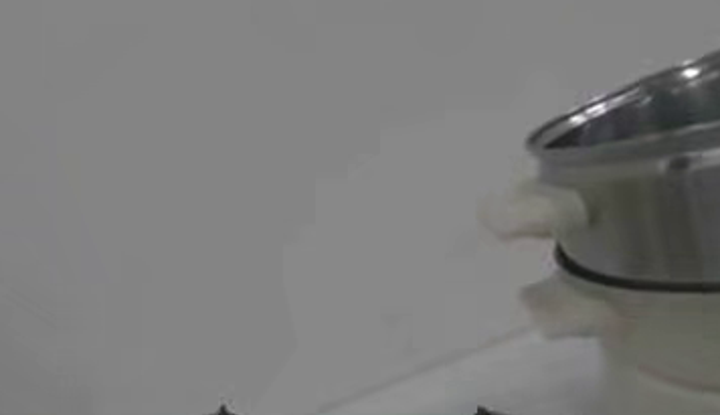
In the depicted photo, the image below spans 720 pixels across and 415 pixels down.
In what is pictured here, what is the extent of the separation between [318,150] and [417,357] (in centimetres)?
23.4

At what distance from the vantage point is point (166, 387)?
2.157 ft

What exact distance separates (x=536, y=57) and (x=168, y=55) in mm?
340

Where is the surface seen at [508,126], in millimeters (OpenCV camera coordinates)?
(140, -75, 654)

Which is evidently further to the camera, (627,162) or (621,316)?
(621,316)

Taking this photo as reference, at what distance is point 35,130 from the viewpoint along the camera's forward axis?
1.981ft

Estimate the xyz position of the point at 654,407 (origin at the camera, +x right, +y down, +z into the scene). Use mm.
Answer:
(156, 106, 353)

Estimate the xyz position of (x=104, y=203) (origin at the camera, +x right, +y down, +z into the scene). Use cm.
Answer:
(-24.4, -0.4, 62.1)

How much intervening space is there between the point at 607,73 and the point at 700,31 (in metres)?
0.094

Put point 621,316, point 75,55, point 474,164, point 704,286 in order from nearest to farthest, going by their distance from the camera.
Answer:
point 704,286 → point 621,316 → point 75,55 → point 474,164

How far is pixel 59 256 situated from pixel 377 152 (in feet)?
1.056

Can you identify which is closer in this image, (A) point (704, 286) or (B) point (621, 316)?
(A) point (704, 286)

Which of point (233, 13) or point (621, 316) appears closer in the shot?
point (621, 316)

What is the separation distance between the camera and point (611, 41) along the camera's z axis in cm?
65.1

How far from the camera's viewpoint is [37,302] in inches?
24.71

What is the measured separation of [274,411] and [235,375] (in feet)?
0.187

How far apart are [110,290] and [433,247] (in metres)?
0.322

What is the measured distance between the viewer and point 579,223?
1.128 ft

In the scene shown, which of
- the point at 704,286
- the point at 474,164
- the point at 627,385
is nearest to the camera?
the point at 704,286

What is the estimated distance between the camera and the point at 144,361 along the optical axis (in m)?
0.650

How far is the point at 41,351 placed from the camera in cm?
63.6

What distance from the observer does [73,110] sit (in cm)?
60.5

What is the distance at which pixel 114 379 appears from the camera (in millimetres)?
649
